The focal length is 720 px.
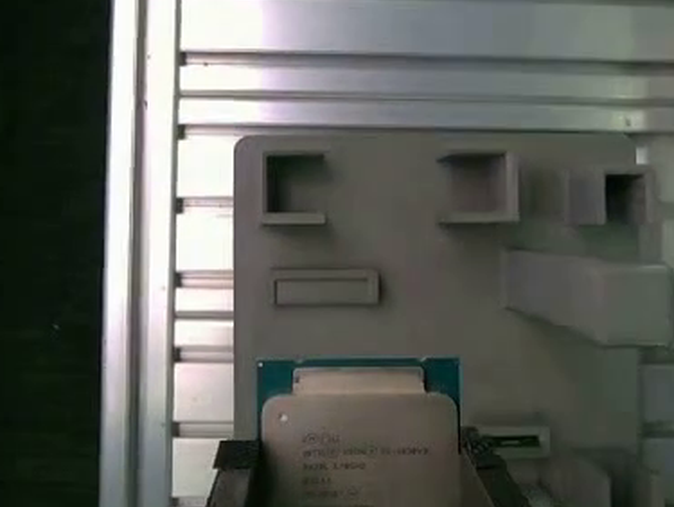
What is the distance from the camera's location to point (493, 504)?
0.13 metres

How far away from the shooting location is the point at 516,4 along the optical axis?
0.39m

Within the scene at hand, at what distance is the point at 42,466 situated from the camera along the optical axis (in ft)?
4.01

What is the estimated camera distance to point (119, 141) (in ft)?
1.24

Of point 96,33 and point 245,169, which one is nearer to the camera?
point 245,169

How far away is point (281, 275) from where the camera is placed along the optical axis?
1.213 feet

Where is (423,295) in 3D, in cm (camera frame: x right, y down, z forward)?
(4.6, 2.2, 38.6)

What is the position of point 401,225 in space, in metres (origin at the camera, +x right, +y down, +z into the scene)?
(0.034, -0.015, 0.384)

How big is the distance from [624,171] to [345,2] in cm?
17.0

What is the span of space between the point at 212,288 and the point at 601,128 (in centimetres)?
23.1

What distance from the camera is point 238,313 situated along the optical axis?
38.1cm

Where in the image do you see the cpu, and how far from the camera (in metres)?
(353, 479), 0.157 metres

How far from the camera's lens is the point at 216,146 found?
1.258ft

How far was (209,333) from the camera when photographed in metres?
0.39

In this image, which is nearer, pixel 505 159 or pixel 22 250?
pixel 505 159

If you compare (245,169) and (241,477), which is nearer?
(241,477)

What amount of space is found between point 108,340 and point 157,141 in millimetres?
110

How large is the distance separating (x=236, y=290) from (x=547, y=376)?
17.2 cm
